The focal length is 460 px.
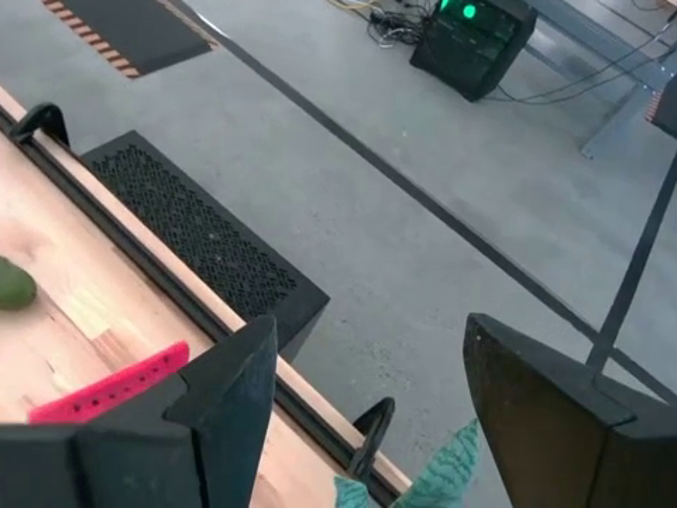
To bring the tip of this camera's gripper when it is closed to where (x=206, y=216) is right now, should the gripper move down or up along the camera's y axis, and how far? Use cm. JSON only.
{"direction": "up", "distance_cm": 9.8}

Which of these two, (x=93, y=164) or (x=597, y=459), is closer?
(x=597, y=459)

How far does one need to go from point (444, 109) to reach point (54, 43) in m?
1.95

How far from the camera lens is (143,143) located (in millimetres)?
1032

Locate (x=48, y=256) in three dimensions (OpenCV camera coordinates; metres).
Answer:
(-0.347, 0.003, 0.533)

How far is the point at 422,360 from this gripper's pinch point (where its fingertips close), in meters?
1.57

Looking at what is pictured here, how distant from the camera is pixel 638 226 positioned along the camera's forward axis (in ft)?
8.24

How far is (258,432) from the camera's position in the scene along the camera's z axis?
0.09m

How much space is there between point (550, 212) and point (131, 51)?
7.177 ft

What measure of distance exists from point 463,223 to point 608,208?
1.02 metres

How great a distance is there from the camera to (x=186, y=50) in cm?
221.4

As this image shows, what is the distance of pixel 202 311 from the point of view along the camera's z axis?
54.3 cm

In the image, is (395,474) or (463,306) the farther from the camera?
(463,306)

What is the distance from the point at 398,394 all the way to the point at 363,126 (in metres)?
1.34

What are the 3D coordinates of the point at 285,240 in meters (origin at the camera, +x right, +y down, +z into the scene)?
(-0.202, -0.051, 1.728)

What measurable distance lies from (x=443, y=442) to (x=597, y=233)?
1515mm

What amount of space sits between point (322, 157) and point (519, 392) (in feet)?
6.64

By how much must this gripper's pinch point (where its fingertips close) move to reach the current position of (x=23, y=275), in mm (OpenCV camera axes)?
(-343, 5, 361)

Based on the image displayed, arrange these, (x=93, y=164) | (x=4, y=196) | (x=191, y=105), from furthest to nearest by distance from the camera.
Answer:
1. (x=191, y=105)
2. (x=93, y=164)
3. (x=4, y=196)

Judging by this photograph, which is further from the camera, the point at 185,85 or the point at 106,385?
the point at 185,85

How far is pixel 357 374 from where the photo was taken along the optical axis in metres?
1.51

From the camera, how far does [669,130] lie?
3.28 m

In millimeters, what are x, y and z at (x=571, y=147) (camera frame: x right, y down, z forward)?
(1405, -642, 2759)

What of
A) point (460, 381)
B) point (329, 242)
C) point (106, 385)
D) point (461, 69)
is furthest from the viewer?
point (461, 69)

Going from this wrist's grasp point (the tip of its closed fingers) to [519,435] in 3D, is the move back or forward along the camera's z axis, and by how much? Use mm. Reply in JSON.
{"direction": "back", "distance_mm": 29}

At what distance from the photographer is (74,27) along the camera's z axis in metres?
2.04

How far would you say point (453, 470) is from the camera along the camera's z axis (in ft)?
1.15
